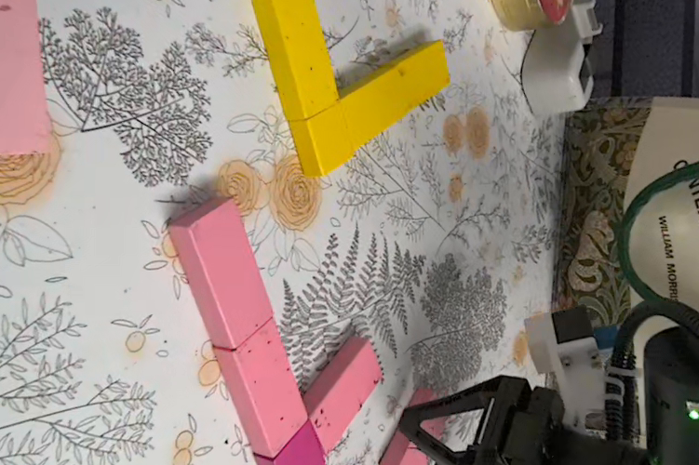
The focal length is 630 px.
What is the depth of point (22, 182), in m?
0.226
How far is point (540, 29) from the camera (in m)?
0.537
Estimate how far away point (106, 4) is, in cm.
25.0
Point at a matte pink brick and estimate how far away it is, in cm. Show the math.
Position in the image: (346, 379)
Opposite edges: (315, 428), (371, 345)
Size in the image = √((371 − 315)² + (428 − 345)²) = 100 px
True size ≈ 5.5 cm
Distance from the camera = focal length × true size / size in the image = 630 × 5.5 / 100 = 34.6 cm
